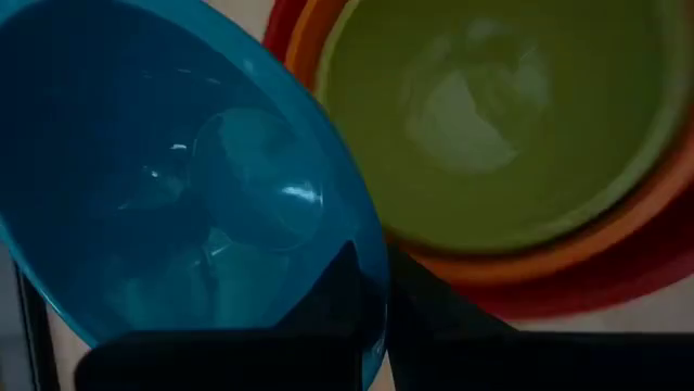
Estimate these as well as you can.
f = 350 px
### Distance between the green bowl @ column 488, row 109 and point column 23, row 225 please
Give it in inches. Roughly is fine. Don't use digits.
ten inches

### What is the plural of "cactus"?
The plural of "cactus" is "cacti" or "cactuses".

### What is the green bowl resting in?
The green bowl is nested inside an orange one.

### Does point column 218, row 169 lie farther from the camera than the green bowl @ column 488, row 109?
nope

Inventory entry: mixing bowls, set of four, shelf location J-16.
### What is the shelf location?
The shelf location is J-16.

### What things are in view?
Blue, green, orange and red bowls, and dark gripper fingers.

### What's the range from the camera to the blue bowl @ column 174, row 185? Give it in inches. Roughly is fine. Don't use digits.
six inches

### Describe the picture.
A dark gripper is at the rim of a blue bowl, beside a nested stack of colorful bowls on a pale surface.

